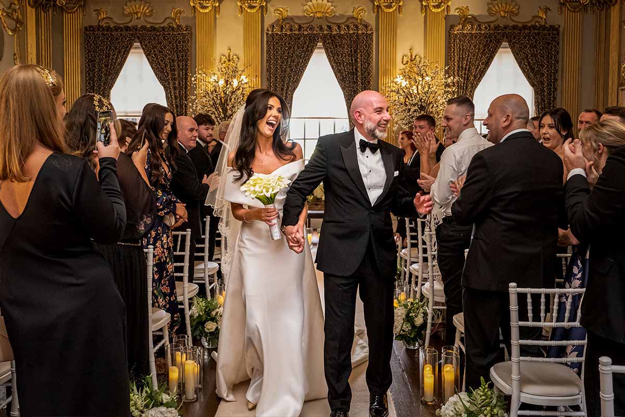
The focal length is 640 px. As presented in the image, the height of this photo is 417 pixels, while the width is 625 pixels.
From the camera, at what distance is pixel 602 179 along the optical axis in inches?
102

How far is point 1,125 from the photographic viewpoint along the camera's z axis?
2.37 m

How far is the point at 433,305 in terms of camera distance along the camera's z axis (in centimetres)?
536

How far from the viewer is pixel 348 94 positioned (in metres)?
12.7

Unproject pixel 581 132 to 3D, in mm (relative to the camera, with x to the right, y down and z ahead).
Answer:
(1250, -352, 2951)

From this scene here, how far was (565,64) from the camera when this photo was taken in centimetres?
1231

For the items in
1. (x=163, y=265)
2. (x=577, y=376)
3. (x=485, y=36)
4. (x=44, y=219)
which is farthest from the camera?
(x=485, y=36)

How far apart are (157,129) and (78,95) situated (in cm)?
848

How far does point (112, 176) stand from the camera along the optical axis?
2.69 meters

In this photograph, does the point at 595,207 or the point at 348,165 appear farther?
the point at 348,165

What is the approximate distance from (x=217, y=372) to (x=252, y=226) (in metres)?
1.08

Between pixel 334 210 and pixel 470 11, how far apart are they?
9.94 metres

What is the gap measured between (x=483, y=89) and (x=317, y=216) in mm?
4993

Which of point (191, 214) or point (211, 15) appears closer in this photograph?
point (191, 214)

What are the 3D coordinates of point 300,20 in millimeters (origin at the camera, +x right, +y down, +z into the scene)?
(-234, -3745, 12664)

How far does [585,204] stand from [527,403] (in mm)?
1316

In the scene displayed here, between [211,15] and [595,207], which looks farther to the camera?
[211,15]

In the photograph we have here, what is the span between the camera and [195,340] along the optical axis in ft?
18.9

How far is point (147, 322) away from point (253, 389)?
0.84 m

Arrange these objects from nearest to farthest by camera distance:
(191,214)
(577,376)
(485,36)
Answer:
(577,376) → (191,214) → (485,36)

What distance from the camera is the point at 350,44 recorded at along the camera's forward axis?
12.6 metres

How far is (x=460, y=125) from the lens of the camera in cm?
523

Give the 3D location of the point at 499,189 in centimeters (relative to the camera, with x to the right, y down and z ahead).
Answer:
(107, -11, 365)
